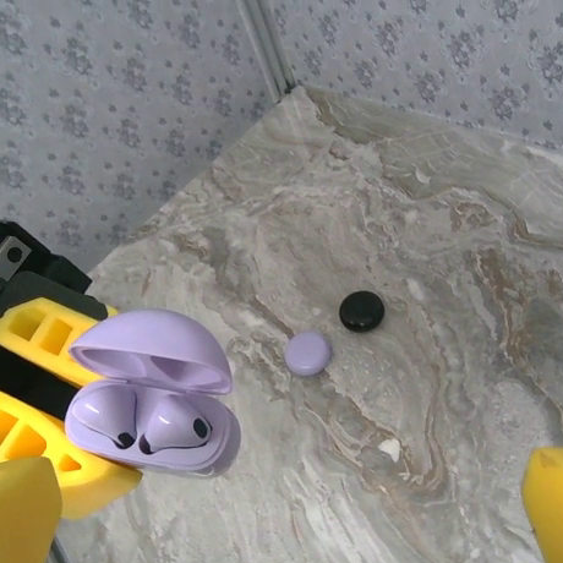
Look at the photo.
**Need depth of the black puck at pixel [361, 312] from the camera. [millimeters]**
approximately 515 millimeters

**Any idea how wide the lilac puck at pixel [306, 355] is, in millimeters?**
approximately 49 millimeters

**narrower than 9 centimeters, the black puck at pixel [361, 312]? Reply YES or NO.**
YES

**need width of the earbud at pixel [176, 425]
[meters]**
approximately 0.015 meters

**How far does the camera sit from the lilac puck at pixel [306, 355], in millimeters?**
approximately 506 millimeters

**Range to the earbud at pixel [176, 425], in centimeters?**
approximately 12.1 centimeters

